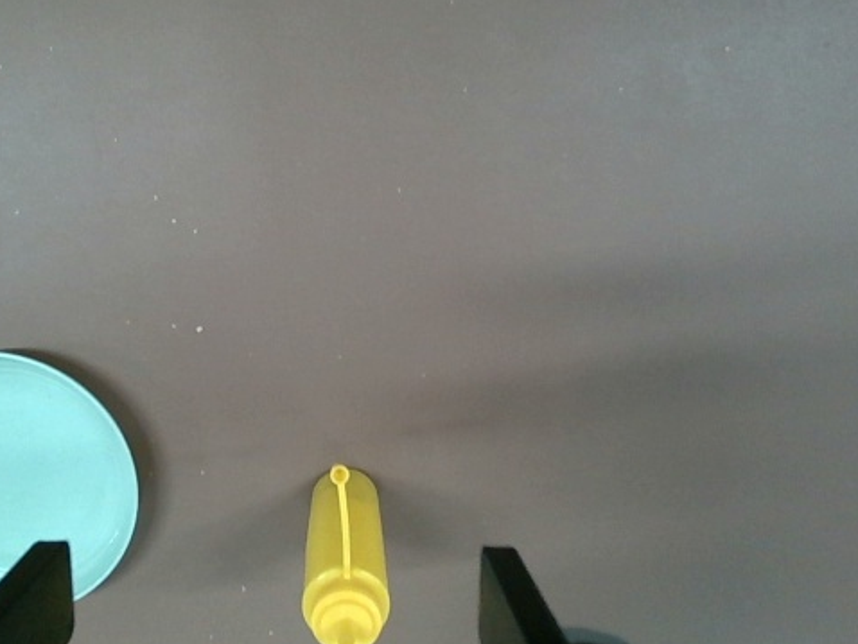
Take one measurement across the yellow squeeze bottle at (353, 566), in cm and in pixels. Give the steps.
Real size ≈ 4.7 cm
Opposite edges: (306, 566), (385, 566)
Size in the image = 385 - 306 = 79 px
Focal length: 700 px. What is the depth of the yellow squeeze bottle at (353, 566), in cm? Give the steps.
Distance = focal length · real size / size in the image = 700 · 4.7 / 79 = 41.6 cm
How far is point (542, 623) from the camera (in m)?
0.116
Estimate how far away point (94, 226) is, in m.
0.480
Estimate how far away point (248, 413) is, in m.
0.501
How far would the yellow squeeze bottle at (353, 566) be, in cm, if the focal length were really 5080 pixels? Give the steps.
Distance = focal length · real size / size in the image = 5080 · 4.7 / 79 = 302.2 cm
